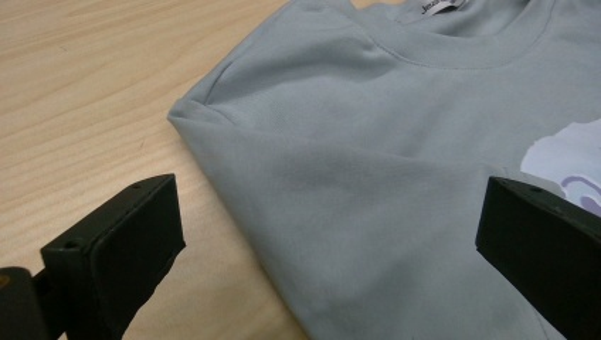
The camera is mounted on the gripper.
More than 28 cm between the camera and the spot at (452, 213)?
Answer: no
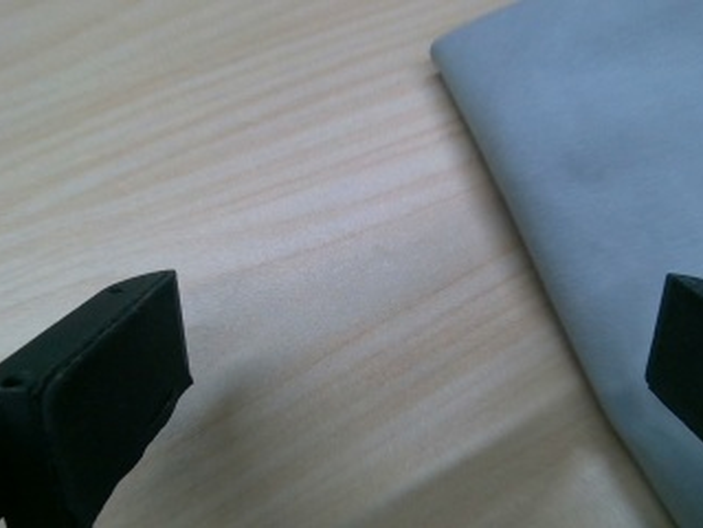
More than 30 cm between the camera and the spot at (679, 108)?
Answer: no
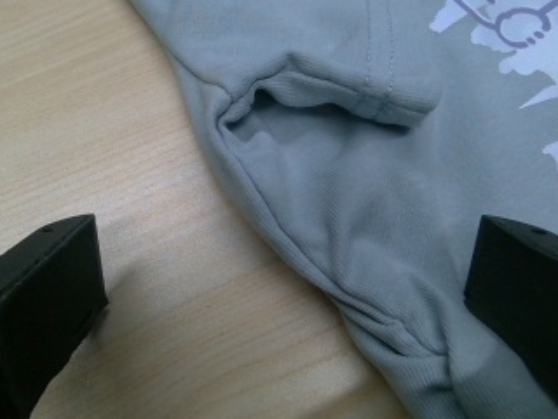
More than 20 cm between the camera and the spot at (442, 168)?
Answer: no
